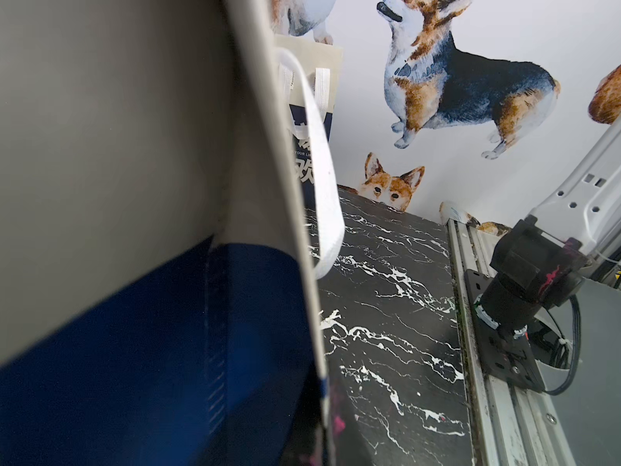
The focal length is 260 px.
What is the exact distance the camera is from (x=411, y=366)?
1.014ft

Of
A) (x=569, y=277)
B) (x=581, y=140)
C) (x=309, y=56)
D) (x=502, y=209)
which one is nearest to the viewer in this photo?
(x=569, y=277)

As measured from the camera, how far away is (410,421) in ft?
0.856

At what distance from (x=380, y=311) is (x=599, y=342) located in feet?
1.208

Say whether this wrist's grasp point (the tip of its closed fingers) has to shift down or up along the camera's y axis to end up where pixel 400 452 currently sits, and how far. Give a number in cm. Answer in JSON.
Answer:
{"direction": "down", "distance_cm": 14.1}

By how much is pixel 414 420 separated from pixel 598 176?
308 millimetres

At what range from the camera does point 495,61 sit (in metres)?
0.482

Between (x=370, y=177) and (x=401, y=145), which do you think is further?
(x=370, y=177)

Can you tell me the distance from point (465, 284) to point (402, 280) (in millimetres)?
125

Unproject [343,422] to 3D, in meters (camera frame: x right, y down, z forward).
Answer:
(0.009, 0.045, 0.066)

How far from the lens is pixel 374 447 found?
0.239m

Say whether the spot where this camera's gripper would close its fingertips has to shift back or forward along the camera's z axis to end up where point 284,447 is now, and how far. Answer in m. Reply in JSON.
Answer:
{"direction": "back", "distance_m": 0.033}

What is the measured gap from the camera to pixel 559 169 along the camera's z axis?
0.513 meters

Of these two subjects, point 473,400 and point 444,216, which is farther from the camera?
point 444,216

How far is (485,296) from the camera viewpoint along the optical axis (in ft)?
1.238

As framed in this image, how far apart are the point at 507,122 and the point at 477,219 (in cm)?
21.2

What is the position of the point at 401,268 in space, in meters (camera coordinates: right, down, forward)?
(0.162, 0.059, 0.455)

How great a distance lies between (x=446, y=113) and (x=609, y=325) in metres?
0.476

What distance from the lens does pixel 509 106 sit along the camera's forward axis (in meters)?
0.502

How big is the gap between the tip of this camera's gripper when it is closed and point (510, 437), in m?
0.306

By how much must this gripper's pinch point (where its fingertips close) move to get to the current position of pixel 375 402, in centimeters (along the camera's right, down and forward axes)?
(6.2, 11.6, 17.3)

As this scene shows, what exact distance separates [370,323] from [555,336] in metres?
0.305

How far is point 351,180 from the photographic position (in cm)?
70.7

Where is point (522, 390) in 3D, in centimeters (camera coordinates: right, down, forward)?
(26.2, 18.1, 30.8)

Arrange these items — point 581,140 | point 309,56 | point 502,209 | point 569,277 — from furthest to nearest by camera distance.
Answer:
point 502,209 > point 581,140 > point 309,56 > point 569,277

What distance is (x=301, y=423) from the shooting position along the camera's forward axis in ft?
0.224
